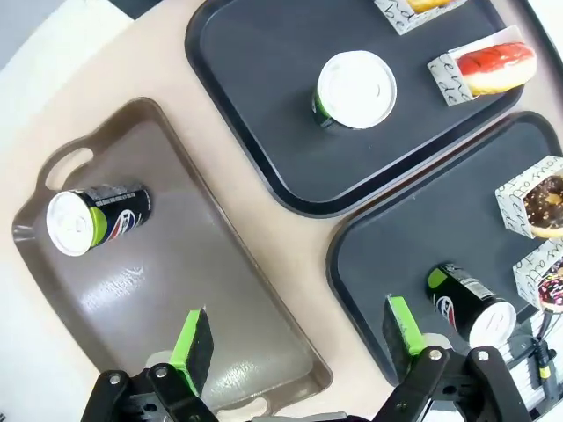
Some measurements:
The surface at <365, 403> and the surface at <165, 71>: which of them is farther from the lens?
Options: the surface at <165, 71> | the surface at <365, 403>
the surface at <365, 403>
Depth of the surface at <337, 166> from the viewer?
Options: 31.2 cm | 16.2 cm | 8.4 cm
31.2 cm
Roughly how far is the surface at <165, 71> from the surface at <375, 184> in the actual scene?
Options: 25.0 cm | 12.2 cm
25.0 cm
